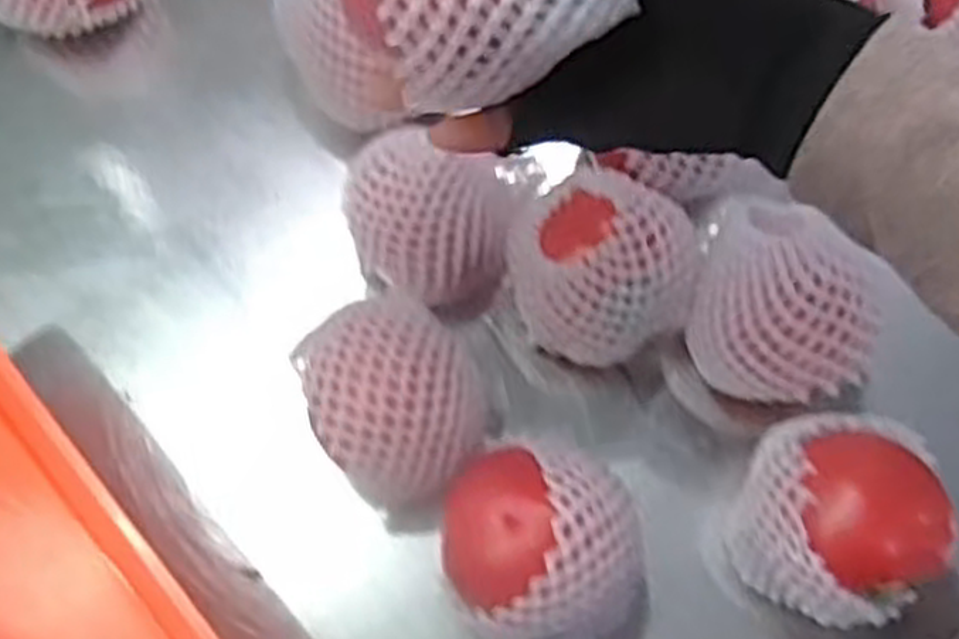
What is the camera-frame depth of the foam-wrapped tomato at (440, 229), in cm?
51.1
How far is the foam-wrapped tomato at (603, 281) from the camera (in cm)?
50.3
